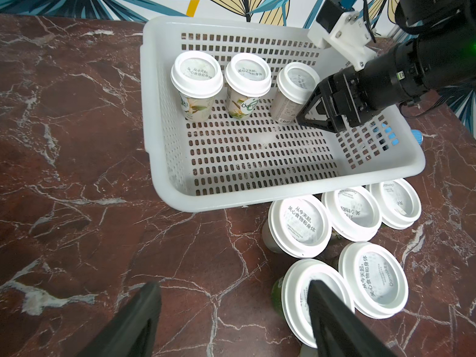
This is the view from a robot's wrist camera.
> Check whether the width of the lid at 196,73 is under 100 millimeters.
yes
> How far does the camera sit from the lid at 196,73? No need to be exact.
roughly 299 millimeters
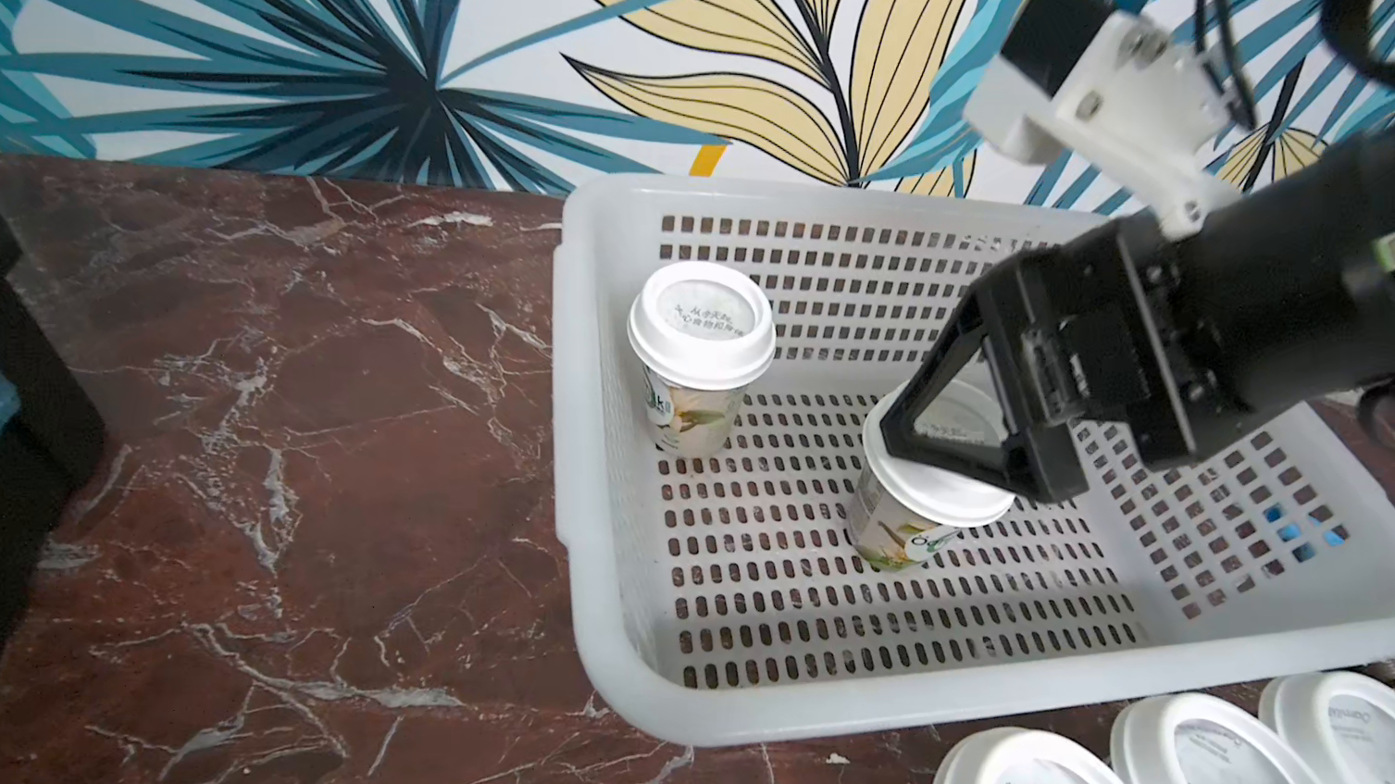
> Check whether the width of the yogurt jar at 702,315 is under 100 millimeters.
yes
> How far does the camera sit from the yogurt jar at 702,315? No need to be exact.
roughly 308 millimeters
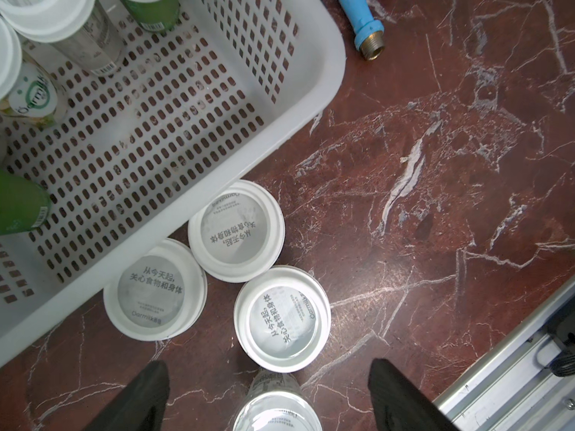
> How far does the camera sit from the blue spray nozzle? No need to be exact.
roughly 244 millimeters
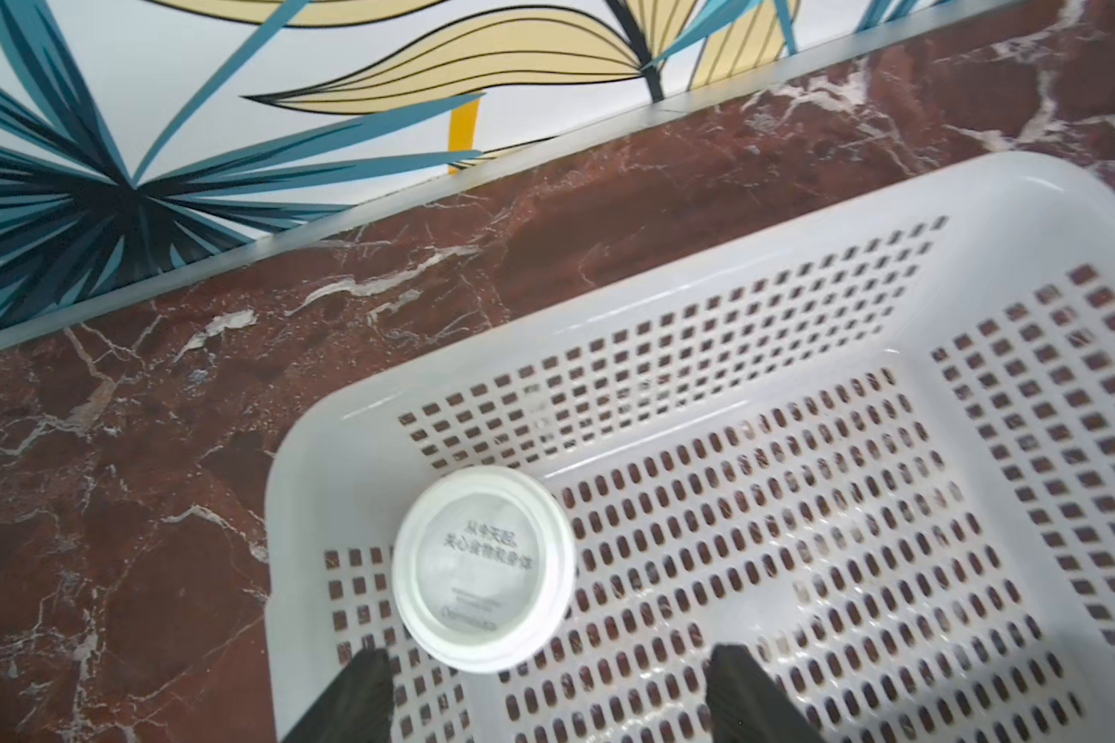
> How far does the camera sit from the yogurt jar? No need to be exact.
roughly 205 millimeters
